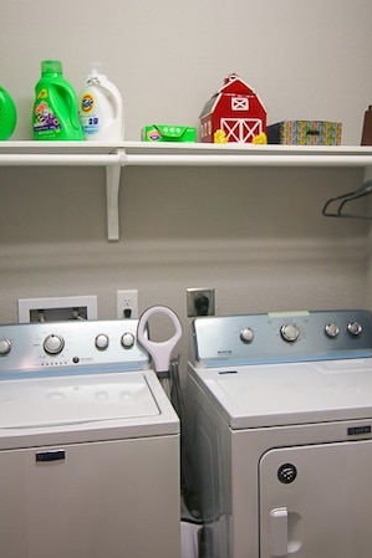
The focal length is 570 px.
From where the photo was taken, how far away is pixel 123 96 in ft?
6.59

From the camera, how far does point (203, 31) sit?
6.70 ft

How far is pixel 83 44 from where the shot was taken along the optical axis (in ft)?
6.45

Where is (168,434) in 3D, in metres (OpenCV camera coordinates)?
(-0.04, 0.38, 1.42)

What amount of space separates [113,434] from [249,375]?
0.56m

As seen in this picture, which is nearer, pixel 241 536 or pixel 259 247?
pixel 241 536

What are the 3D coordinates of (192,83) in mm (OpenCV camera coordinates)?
(24, -717, 2052)

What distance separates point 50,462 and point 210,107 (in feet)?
4.03

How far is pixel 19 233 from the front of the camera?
6.53 feet

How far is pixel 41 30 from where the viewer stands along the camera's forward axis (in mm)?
1931

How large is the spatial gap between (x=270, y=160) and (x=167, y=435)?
3.18 ft

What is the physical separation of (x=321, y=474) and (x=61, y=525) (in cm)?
66

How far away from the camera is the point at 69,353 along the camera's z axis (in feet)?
6.00

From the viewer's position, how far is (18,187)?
77.7 inches

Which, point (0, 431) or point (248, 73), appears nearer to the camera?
point (0, 431)

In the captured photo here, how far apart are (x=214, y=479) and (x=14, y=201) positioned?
1.13 meters

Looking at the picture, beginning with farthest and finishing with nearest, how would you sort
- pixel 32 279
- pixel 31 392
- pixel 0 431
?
1. pixel 32 279
2. pixel 31 392
3. pixel 0 431

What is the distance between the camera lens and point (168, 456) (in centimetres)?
142

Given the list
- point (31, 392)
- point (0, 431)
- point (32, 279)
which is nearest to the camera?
point (0, 431)

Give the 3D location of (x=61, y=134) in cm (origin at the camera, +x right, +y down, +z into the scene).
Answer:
(-39, -46, 177)

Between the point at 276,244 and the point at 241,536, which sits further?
the point at 276,244

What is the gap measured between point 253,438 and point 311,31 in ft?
5.05

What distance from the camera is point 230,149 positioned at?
183cm
